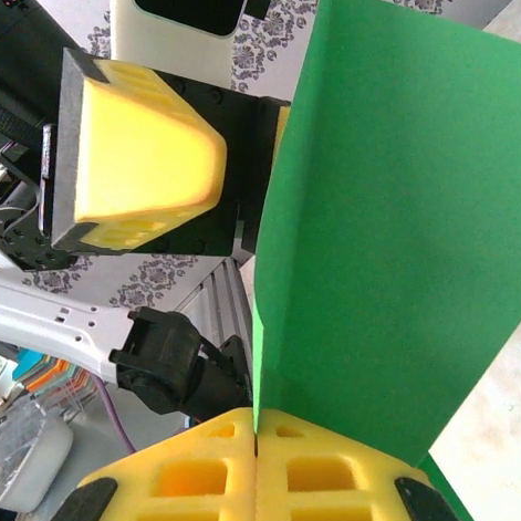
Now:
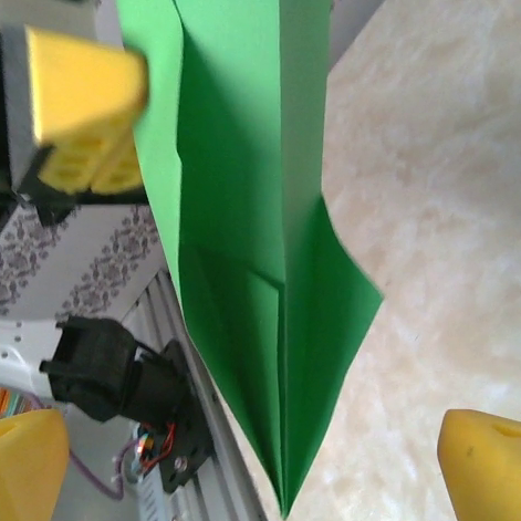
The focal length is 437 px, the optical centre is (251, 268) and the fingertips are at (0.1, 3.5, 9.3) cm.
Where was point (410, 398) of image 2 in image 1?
[497, 477]
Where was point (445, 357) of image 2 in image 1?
out of view
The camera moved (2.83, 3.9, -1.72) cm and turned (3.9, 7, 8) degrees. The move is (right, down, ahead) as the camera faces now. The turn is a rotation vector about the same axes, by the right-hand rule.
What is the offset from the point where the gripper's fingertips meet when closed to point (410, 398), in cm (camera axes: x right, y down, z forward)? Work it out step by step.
Match in image 1: (497, 477)
Lens distortion: small
Corrected for the turn = (497, 477) rotated by (-3.9, -7, -8) degrees = (465, 468)
Disparity in y = 468 - 398 = 70 px
Pixels from centre = 468 - 268 = 200 px
Depth = (focal length · move down - pixels from centre · move ahead) / disparity = (437 · 3.9 - 200 · (-1.72)) / 70 = (1704.3 - (-344)) / 70 = 2048.3 / 70 = 29.3 cm
Right of the camera ≈ 10.8 cm
Down from the camera ≈ 8.9 cm
From the fingertips = (right, down, depth) - fingertips = (10.8, 8.9, 29.3) - (0.1, 3.5, 9.3) = (10.7, 5.4, 20.0) cm
Would the fingertips close on that exact spot? no
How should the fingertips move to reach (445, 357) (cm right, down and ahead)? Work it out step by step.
Match in image 1: out of view, so can't triangulate
Depth ≈ 28.6 cm
Right of the camera = (x - centre x) · depth / focal length = (445 - 251) · 28.6 / 437 = 12.7 cm
Down from the camera = (y - centre y) · depth / focal length = (357 - 268) · 28.6 / 437 = 5.8 cm
From the fingertips = (right, down, depth) - fingertips = (12.7, 5.8, 28.6) - (0.1, 3.5, 9.3) = (12.6, 2.3, 19.3) cm
Would the fingertips close on that exact spot? no
